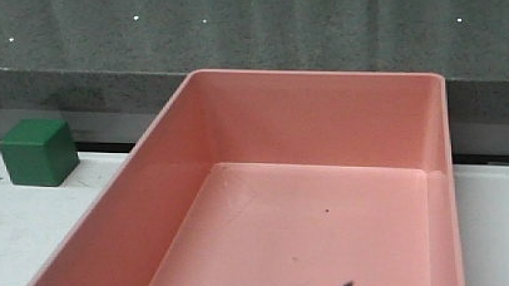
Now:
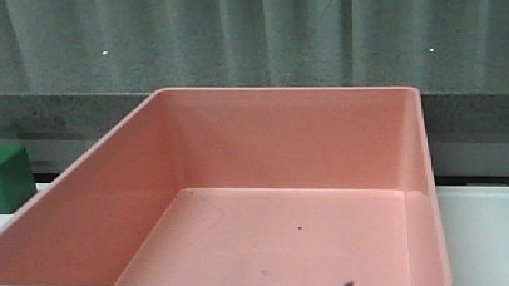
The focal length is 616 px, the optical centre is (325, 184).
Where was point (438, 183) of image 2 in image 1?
[458, 163]
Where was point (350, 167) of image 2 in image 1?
[375, 148]
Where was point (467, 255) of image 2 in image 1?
[483, 244]
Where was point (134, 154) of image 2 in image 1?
[172, 143]
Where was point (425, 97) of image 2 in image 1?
[450, 83]
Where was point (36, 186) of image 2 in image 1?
[78, 155]
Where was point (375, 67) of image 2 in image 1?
[402, 42]
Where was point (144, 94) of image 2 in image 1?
[179, 75]
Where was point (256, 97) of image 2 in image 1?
[286, 81]
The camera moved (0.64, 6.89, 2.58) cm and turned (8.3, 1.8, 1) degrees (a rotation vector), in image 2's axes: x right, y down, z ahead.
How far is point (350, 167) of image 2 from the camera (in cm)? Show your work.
Same point in image 1: (375, 148)
Lens distortion: small
With the camera's turn undone = (375, 148) rotated by (-8.3, -1.8, -1) degrees = (356, 237)
Shift in y = 237 - 167 = 70 px
Pixels from centre = 237 - 184 = 53 px
Depth = (focal length * move down - pixels from centre * move ahead) / shift = (616 * 6.89 - 53 * 2.58) / 70 = (4244.24 - 136.74) / 70 = 4107.5 / 70 = 58.7 cm
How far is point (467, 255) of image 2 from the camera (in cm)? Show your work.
Same point in image 1: (483, 244)
Lens distortion: small
With the camera's turn undone = (483, 244) rotated by (-8.3, -1.8, -1) degrees = (468, 333)
Shift in y = 333 - 255 = 78 px
Pixels from centre = 333 - 184 = 149 px
Depth = (focal length * move down - pixels from centre * move ahead) / shift = (616 * 6.89 - 149 * 2.58) / 78 = (4244.24 - 384.42) / 78 = 3859.82 / 78 = 49.5 cm
